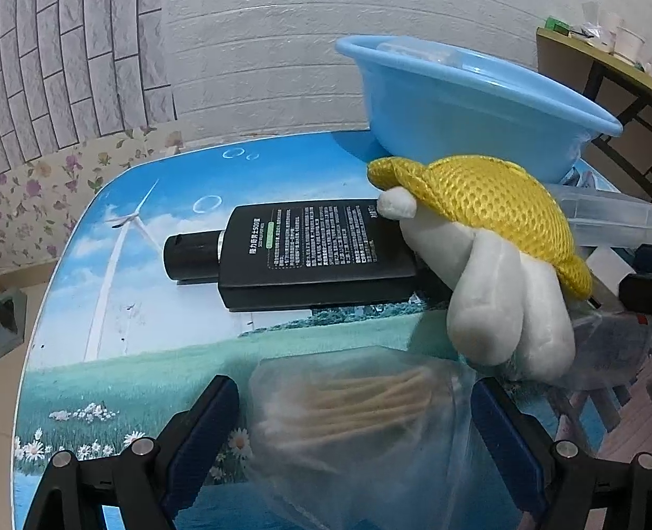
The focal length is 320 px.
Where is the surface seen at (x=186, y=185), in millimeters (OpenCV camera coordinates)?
(-111, -64, 236)

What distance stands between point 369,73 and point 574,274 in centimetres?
18.6

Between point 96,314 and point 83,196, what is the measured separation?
0.850 meters

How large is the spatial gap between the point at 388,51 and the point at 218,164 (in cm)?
16.4

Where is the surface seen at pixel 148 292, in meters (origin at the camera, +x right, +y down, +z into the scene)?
(-0.098, 0.013, 0.158)

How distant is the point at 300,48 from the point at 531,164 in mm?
609

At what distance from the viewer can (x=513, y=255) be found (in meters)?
0.094

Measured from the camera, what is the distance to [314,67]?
2.055 feet

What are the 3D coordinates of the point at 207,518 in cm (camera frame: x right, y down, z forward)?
(-4.5, 8.8, 8.3)

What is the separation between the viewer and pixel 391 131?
225 mm

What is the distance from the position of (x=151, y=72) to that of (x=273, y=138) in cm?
53.7

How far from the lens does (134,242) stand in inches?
7.42

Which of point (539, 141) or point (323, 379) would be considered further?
point (539, 141)

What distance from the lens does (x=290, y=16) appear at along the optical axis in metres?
0.530

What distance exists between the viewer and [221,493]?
9.0 cm

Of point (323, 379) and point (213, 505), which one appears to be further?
point (323, 379)

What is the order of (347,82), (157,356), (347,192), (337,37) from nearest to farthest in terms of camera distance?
(157,356) < (347,192) < (337,37) < (347,82)

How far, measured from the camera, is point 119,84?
0.550 m

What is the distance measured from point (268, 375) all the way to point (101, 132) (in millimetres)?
831

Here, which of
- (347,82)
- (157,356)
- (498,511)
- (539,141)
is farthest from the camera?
(347,82)

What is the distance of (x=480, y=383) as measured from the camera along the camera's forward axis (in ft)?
0.319

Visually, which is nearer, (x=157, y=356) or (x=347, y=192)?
(x=157, y=356)

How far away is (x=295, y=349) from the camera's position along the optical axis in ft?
0.441
